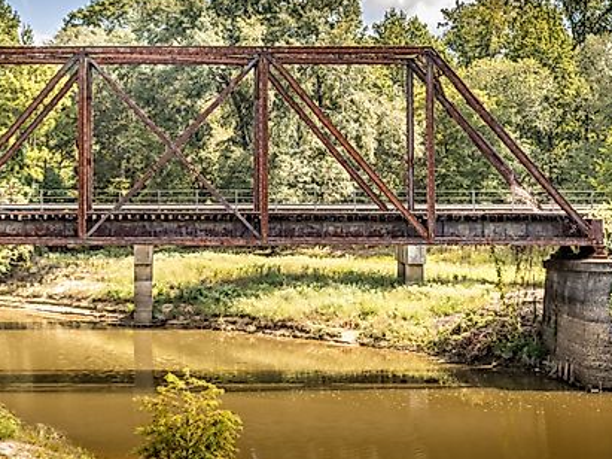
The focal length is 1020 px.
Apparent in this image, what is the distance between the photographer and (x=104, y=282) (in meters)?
63.2

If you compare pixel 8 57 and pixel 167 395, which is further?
pixel 8 57

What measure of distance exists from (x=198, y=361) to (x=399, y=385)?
947 centimetres

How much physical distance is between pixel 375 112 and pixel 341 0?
11.1m

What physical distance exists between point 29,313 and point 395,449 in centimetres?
3687

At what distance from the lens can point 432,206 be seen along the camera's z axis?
3944 cm

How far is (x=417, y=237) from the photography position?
40.1 meters

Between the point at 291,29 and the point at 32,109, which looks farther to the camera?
the point at 291,29

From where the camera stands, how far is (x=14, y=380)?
124ft

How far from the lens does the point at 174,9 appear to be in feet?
227

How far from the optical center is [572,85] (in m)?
80.7

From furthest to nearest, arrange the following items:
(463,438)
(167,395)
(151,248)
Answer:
(151,248)
(463,438)
(167,395)

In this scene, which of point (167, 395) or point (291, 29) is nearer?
point (167, 395)

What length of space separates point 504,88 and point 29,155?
35.2 metres

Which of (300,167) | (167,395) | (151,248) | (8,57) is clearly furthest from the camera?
(300,167)

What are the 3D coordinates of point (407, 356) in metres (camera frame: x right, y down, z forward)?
(4.40, 5.60, 46.10)

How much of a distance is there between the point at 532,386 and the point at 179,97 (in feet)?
115

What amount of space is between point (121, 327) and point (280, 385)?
18192mm

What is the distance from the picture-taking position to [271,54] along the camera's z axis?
129 ft

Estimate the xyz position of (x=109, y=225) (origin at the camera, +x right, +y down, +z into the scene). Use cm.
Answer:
(-765, -14, 3941)

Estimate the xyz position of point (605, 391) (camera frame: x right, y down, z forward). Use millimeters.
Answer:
(10754, 5840, 38797)

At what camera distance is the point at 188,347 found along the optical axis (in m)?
48.0

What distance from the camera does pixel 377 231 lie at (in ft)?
133
